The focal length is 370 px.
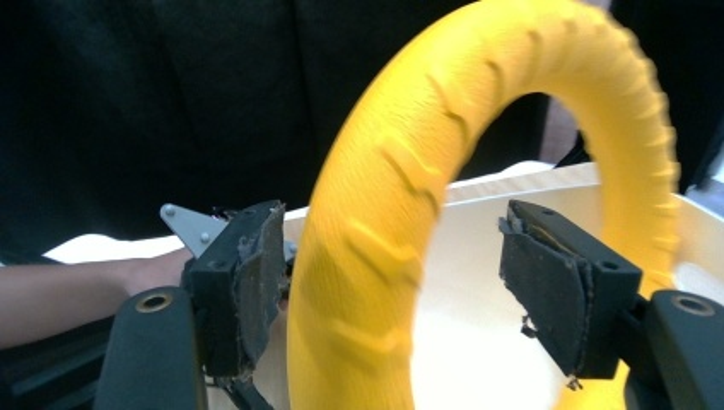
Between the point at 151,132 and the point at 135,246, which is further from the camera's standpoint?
the point at 135,246

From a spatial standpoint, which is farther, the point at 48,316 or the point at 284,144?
the point at 284,144

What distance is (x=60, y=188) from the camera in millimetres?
1240

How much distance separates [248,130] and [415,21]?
61.9 centimetres

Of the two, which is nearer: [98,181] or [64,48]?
[64,48]

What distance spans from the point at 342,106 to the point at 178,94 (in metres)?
0.493

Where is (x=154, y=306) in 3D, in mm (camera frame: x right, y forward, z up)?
(-38, 67, -19)

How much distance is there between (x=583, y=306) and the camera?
0.238ft

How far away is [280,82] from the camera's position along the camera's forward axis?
3.734ft

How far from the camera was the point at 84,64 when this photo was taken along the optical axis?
100.8 centimetres

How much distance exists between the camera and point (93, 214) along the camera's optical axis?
130.3cm

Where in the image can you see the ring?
(385, 238)

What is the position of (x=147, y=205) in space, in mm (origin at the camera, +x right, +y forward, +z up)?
(-745, 1289, -5)

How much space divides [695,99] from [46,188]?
202.2 cm

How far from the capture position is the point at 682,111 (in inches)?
42.90

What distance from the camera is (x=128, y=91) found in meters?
1.063

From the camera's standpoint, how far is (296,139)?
1238 mm

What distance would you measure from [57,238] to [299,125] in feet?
3.184
